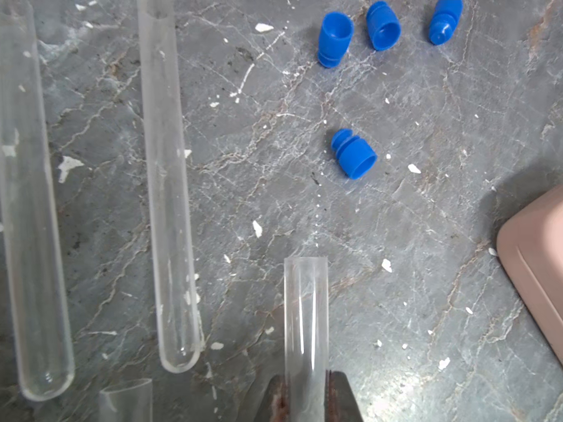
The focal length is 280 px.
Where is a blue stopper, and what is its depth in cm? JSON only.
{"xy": [356, 157], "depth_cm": 12.5}
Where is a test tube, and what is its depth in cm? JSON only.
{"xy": [40, 318], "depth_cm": 10.1}
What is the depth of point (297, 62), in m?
0.145
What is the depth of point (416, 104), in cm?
15.3
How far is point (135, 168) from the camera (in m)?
0.119
